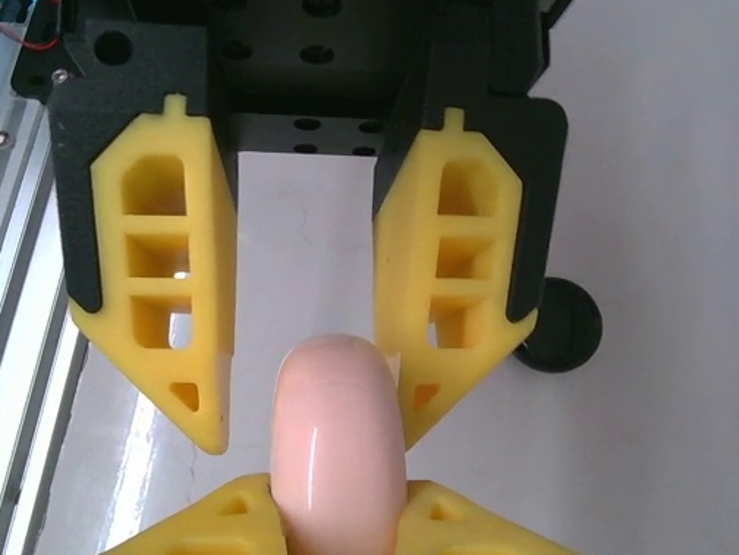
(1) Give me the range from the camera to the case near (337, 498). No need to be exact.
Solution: 8 cm.
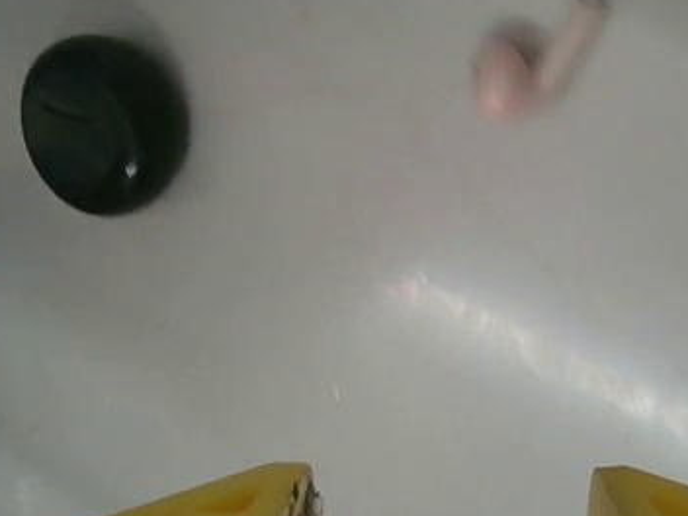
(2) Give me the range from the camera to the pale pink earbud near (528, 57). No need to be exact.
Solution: 16 cm.
